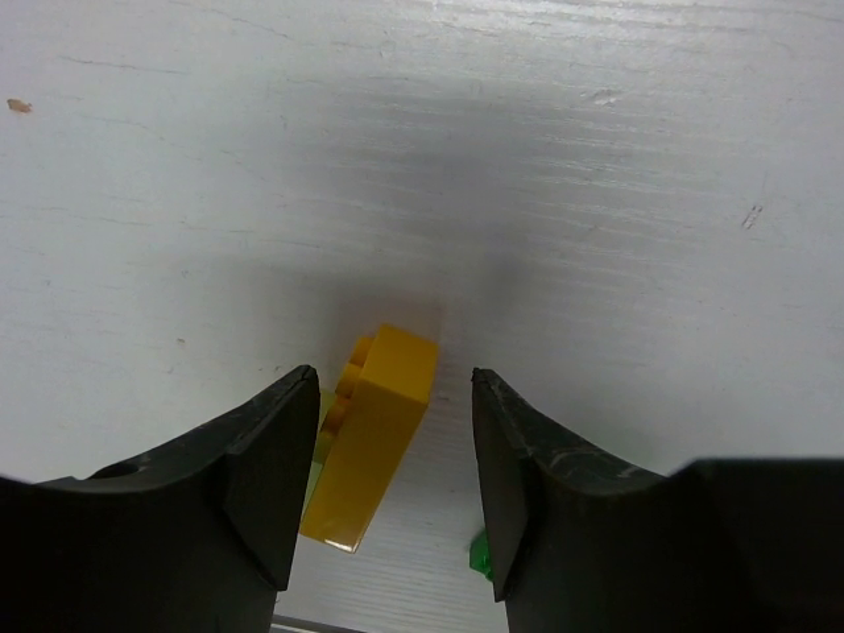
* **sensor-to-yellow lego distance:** 139 millimetres
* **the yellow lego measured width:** 24 millimetres
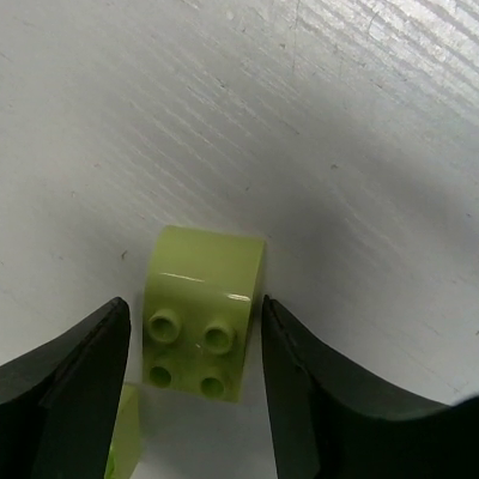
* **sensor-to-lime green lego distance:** 133 millimetres
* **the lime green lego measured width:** 32 millimetres
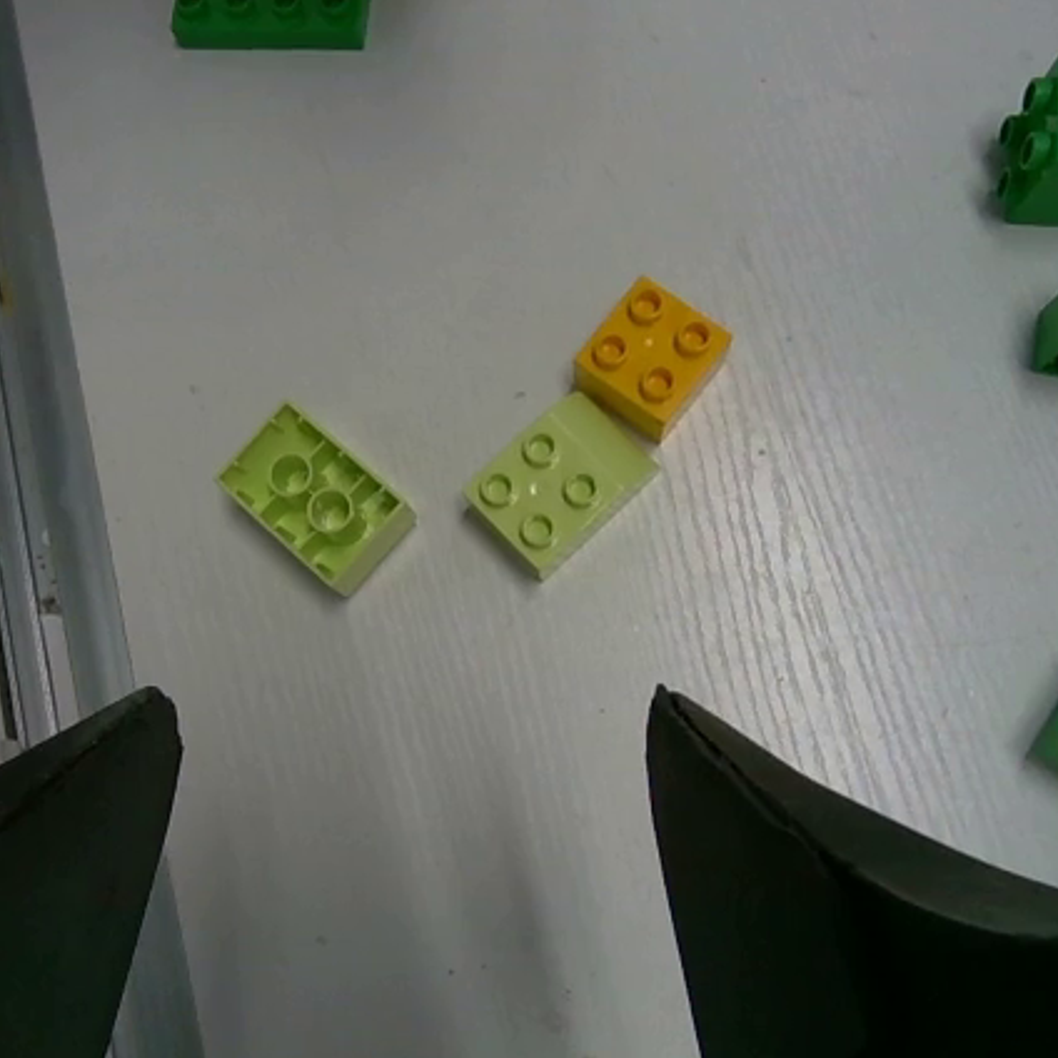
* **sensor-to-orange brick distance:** 270 millimetres
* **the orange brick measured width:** 33 millimetres
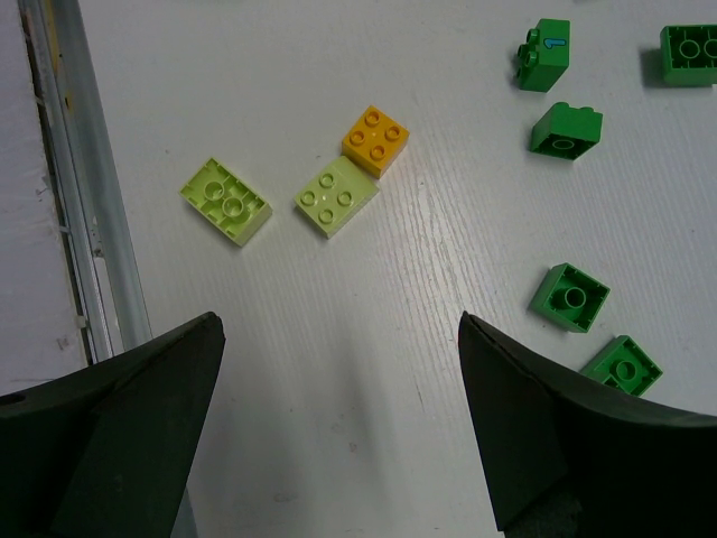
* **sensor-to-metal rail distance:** 308 millimetres
